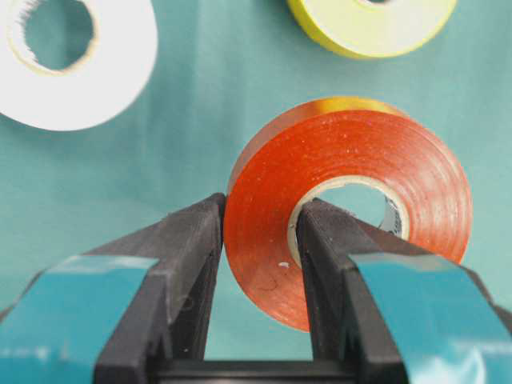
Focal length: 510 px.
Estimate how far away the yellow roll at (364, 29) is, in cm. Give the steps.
True size ~ 6.1 cm
Endpoints: (303, 29), (440, 29)
Size in pixels = 440 - 303 = 137 px
Depth = focal length * true size / size in pixels = 510 * 6.1 / 137 = 22.7 cm
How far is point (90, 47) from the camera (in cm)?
21.6
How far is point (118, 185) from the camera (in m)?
0.228
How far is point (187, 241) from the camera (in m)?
0.112
